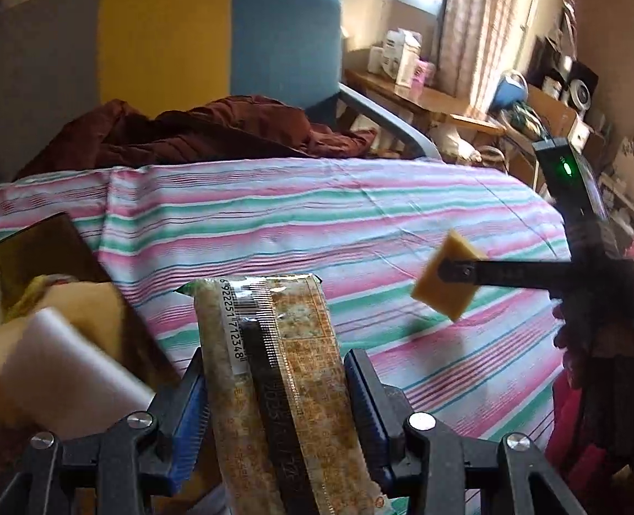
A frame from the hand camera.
Estimate depth: the striped cloth @ <342, 223>.
(1) 40.8cm
(2) 89.2cm
(3) 194.9cm
(4) 18.7cm
(1) 40.8cm
Determine whether the point at <385, 362> is located at a distance greater than 10cm from the camera.
(1) Yes
(2) No
(1) Yes
Relative to the camera, is the point at <286, 17> farther off than the long cracker packet @ <287, 410>?
(1) No
(2) Yes
(2) Yes
which of the point at <303, 387> and the point at <106, 186> does the camera see from farther away
(1) the point at <303, 387>
(2) the point at <106, 186>
(2) the point at <106, 186>
Report the depth value at the point at <78, 80>.
(1) 626.7cm
(2) 293.4cm
(3) 137.3cm
(4) 64.3cm
(4) 64.3cm
